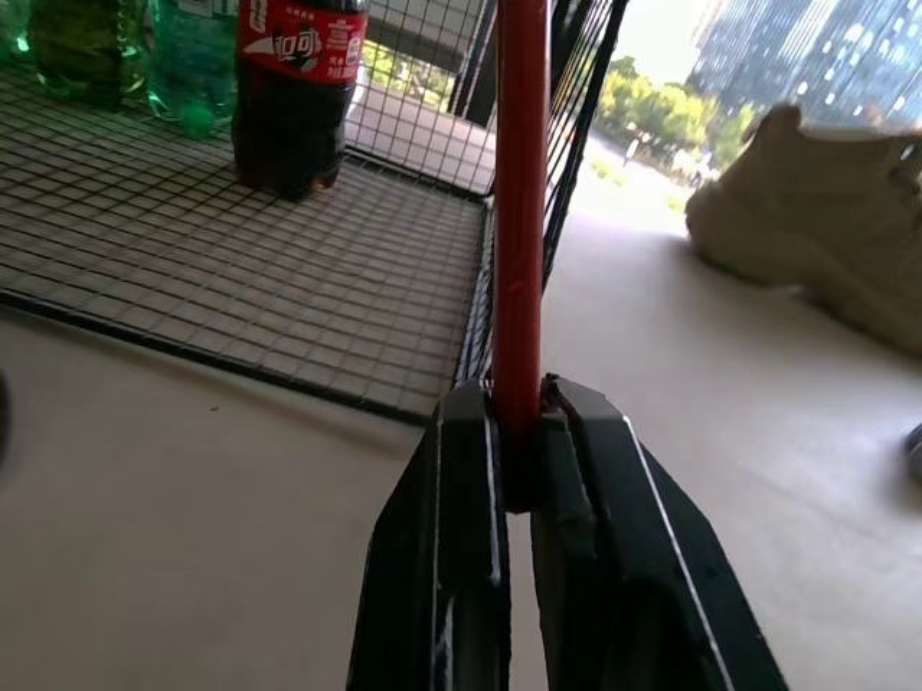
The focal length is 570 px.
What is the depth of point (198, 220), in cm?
25.4
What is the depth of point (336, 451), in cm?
16.7
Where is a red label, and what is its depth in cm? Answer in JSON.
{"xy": [309, 43], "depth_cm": 26.0}
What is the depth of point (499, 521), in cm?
6.3
